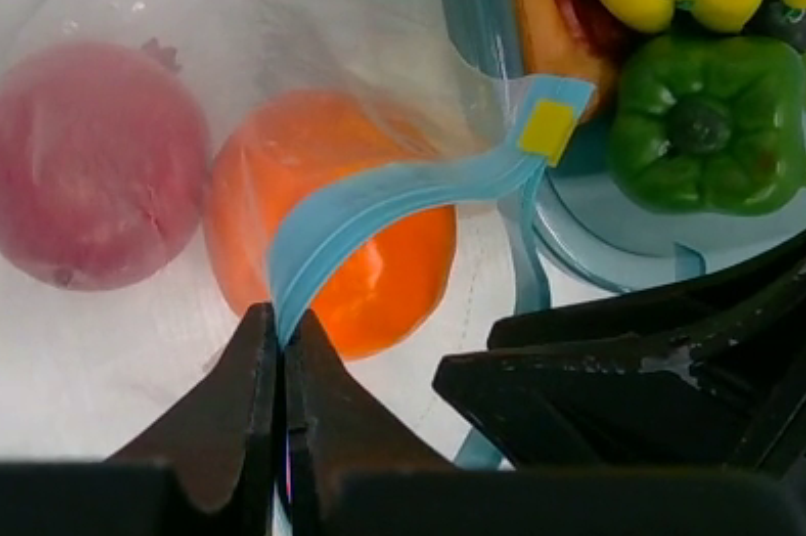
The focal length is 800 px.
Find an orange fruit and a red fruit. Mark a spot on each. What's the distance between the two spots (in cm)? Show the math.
Orange fruit: pixel (305, 140), depth ~ 24.0 cm
Red fruit: pixel (86, 144), depth ~ 23.0 cm
Offset across the image ~ 6.3 cm
Depth offset = 24.0 - 23.0 = 1.0 cm
Total distance = sqrt(offset across the image**2 + depth offset**2) = sqrt(6.3**2 + 1.0**2) = 6.4 cm
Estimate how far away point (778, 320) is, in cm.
15.7
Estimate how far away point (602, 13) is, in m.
0.336
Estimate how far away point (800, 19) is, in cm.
33.2
